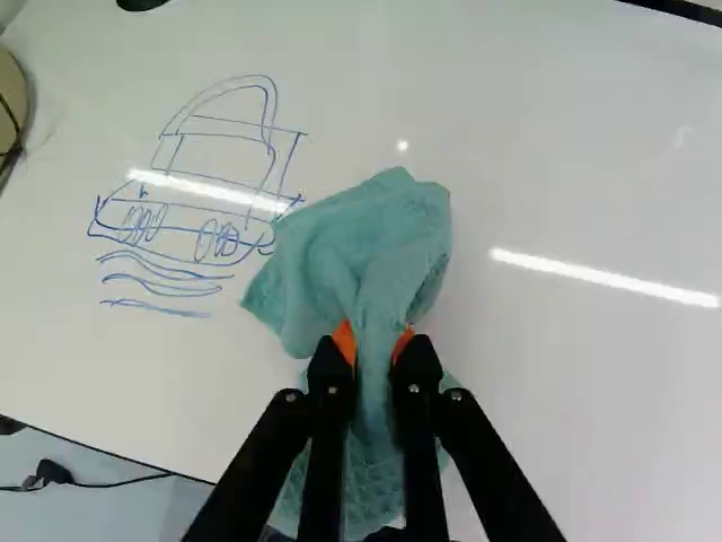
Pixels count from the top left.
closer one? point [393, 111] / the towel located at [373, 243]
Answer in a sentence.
From the camera's viewpoint, the closer of point [393, 111] and the towel located at [373, 243] is the towel located at [373, 243].

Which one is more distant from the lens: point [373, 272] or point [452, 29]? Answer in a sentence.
Of point [373, 272] and point [452, 29], the one sitting further away is point [452, 29].

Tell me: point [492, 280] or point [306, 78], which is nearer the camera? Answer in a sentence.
Between point [306, 78] and point [492, 280], the nearer to the camera turns out to be point [492, 280].

